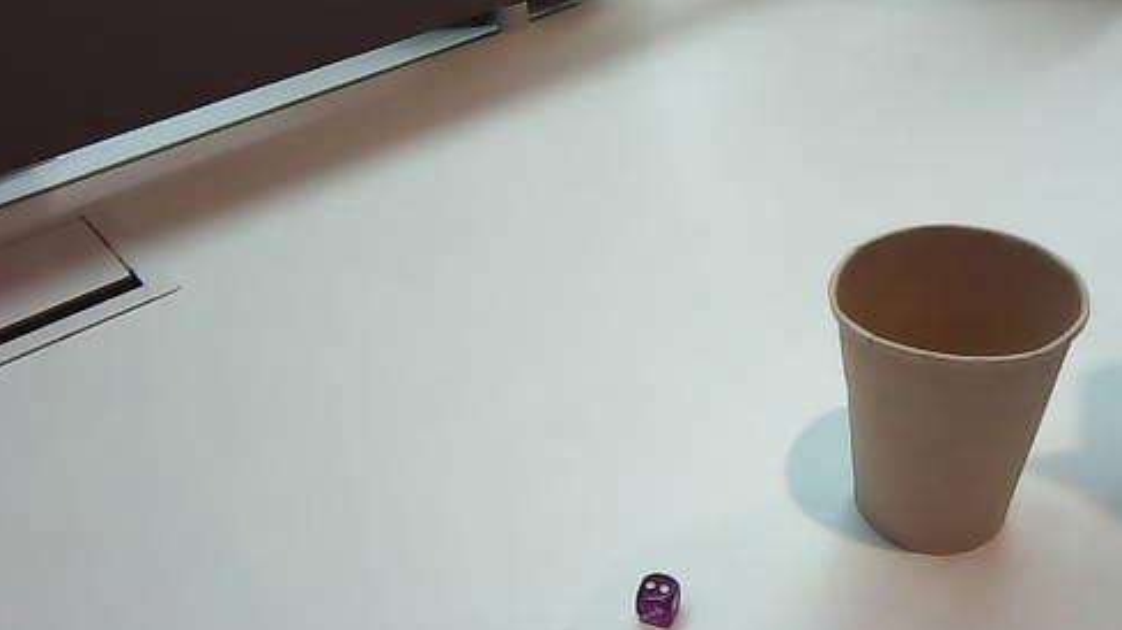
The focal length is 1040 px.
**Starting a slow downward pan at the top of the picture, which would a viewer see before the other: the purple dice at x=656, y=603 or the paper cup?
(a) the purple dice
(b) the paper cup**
(b) the paper cup

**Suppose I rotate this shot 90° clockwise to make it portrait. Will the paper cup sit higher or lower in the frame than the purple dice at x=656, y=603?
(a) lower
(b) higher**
(a) lower

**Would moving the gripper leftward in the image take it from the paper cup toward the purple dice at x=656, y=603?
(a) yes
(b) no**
(a) yes

